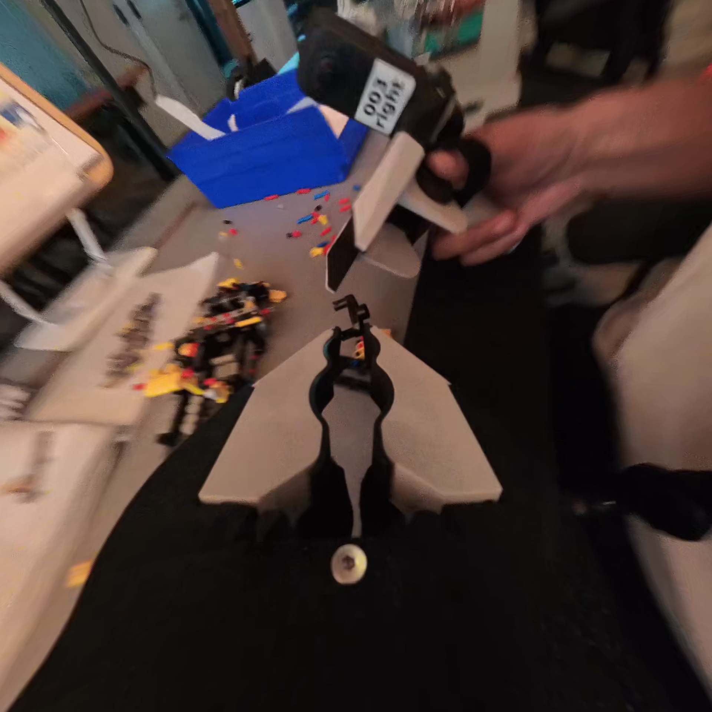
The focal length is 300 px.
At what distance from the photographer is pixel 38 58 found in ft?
9.383

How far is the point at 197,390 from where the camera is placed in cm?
24.0

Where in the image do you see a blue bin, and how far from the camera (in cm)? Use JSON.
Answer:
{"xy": [269, 154], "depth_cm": 43.3}

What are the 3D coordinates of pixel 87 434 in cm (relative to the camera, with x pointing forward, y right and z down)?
(29.2, -26.3, 7.7)

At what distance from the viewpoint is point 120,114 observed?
1.606 m

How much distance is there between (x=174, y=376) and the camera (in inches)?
8.87

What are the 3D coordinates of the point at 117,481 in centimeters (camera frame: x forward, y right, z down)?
(27.1, -21.7, 11.4)

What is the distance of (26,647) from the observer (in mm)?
212

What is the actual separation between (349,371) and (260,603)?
20.2 centimetres

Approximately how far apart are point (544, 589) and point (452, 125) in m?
0.276

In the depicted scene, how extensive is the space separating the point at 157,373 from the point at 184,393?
25mm

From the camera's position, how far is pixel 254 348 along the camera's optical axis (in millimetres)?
299

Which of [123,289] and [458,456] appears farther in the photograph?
[123,289]

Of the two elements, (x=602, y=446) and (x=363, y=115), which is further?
(x=363, y=115)

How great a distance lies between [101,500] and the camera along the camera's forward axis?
0.265m

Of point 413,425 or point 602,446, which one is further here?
point 602,446

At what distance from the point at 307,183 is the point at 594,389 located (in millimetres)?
456

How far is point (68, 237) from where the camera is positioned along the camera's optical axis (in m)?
2.127

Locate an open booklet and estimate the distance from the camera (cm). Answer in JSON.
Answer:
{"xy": [127, 331], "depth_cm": 40.9}
